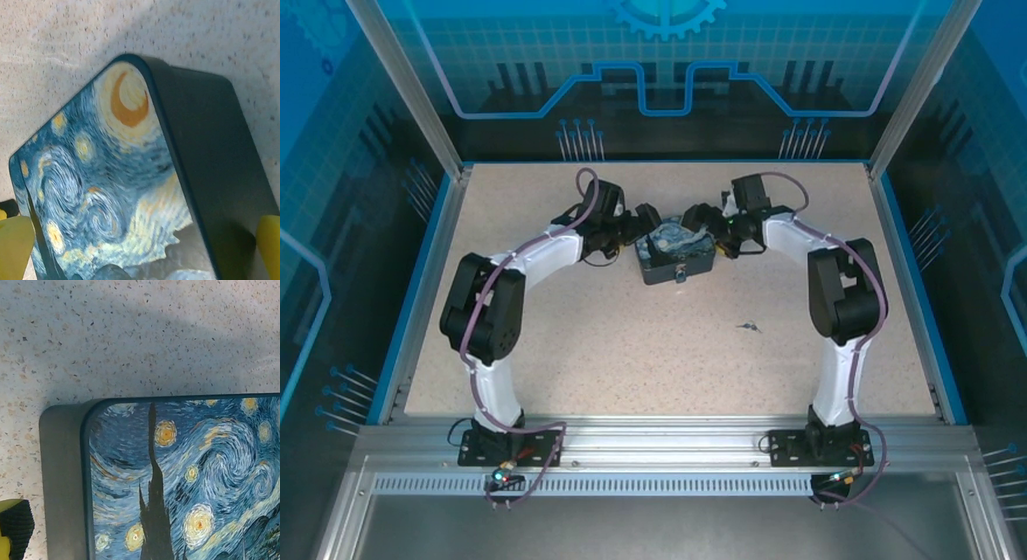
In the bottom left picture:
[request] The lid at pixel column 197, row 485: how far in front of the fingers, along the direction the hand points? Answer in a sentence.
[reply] In the pointing direction, the distance still to close between the jaws and the lid at pixel column 197, row 485 is 4.0 cm.
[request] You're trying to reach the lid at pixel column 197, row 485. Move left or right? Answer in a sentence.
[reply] Measured against the claw, the lid at pixel column 197, row 485 lies right.
